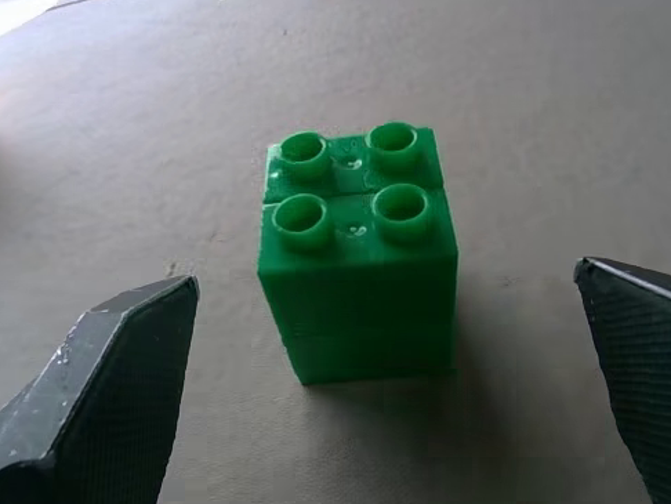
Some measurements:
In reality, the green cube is 1.3 in wide.
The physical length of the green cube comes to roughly 2.0 in.
